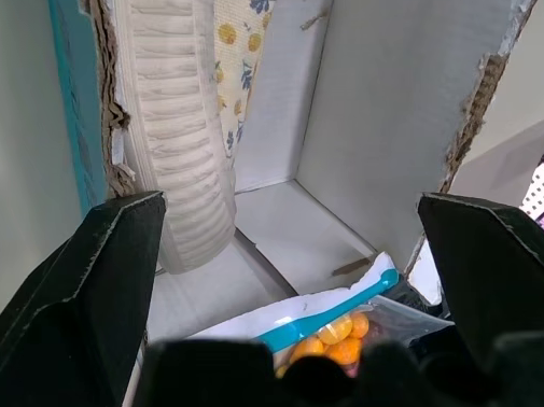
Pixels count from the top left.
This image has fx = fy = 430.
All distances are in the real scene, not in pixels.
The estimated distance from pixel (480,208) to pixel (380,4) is 12.4cm.
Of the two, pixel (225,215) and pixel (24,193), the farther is pixel (24,193).
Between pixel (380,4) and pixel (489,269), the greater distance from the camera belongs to pixel (380,4).
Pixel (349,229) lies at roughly 22.5cm from the camera.
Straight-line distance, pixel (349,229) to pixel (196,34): 15.0cm.
